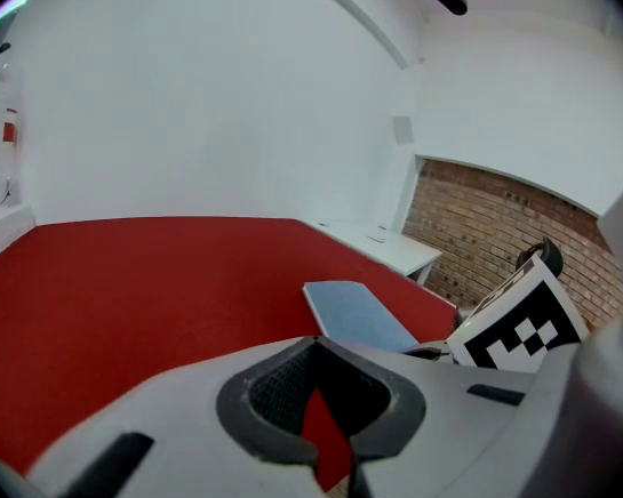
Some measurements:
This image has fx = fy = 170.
how much further back is the spot at pixel (440,199) compared to the spot at pixel (458,149)
A) 13.1 cm
B) 6.3 cm
C) 3.1 cm
D) 27.1 cm
D)
Is the distance from the camera to the spot at pixel (410,207) smaller than the distance from the camera to the spot at pixel (226,122)?
A) No
B) Yes
A)
What is the distance between the camera and the spot at pixel (408,192)?
A) 133.2 cm
B) 70.2 cm
C) 37.0 cm
A)
Does the spot at pixel (332,186) appear closer to the camera than the spot at pixel (284,294) in this picture?
A) No
B) Yes
A)
Please compute the straight-line distance between the spot at pixel (440,199) and the spot at pixel (226,122).
A) 154.2 cm
B) 75.9 cm
C) 18.4 cm
D) 37.4 cm
A)
